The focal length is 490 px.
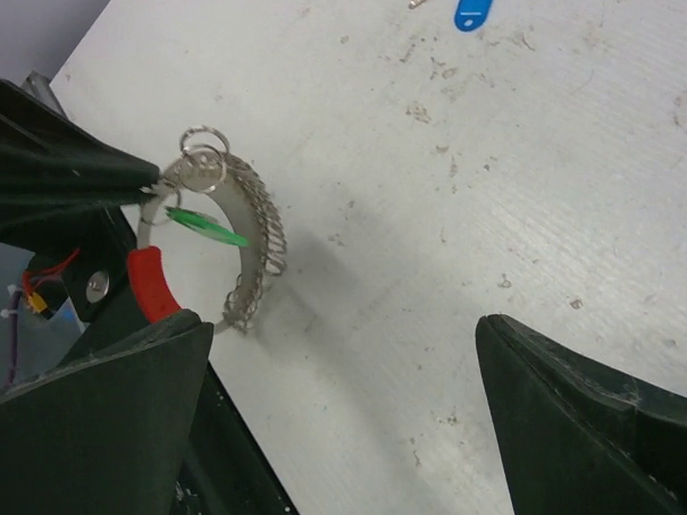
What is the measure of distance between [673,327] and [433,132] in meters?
0.173

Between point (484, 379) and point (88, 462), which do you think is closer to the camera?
point (88, 462)

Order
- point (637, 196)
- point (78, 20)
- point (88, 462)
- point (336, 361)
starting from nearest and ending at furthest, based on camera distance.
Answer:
1. point (88, 462)
2. point (637, 196)
3. point (336, 361)
4. point (78, 20)

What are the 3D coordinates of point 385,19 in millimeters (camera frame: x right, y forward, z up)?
(31, 362, 175)

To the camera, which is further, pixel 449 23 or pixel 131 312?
pixel 131 312

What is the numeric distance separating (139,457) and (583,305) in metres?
0.214

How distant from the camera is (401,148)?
12.72 inches

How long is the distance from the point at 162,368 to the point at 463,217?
0.695ft

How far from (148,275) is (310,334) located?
0.116 metres

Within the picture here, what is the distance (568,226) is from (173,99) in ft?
1.230

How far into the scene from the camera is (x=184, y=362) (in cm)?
12.9

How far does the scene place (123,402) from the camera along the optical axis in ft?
0.310

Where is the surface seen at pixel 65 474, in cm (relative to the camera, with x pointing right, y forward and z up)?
(-4.3, 7.6, -3.3)

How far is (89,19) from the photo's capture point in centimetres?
63.0

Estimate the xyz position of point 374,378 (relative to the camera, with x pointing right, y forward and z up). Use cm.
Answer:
(1.8, 28.7, -7.0)

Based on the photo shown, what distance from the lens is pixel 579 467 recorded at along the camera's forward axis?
8.2 cm

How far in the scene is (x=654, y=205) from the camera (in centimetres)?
23.8

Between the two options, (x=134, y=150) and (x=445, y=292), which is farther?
(x=134, y=150)

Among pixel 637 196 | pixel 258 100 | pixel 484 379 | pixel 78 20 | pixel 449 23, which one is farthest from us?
pixel 78 20

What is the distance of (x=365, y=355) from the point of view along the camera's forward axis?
293 millimetres

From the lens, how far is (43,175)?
0.181 metres

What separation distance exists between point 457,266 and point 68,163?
197 millimetres

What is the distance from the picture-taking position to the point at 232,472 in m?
0.317
